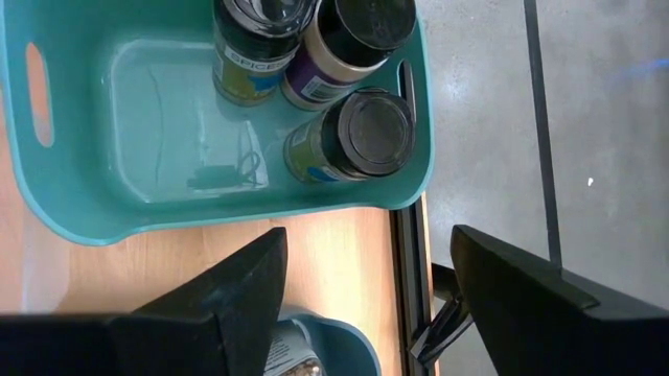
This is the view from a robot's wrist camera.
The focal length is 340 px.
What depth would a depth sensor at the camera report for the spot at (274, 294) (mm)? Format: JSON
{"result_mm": 91}
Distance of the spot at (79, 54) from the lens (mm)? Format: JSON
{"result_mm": 194}
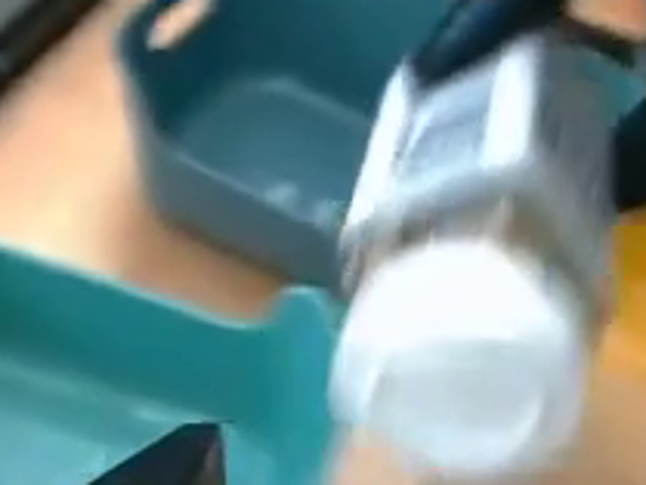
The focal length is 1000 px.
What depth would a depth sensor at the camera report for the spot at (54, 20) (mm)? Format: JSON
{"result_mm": 505}
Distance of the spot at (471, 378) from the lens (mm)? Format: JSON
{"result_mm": 170}
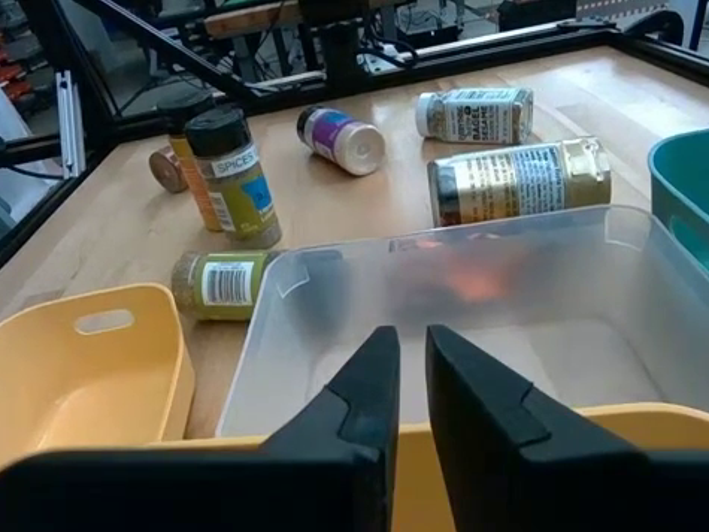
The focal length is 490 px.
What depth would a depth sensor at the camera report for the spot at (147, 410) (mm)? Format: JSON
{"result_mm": 291}
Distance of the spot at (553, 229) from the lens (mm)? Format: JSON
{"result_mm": 242}
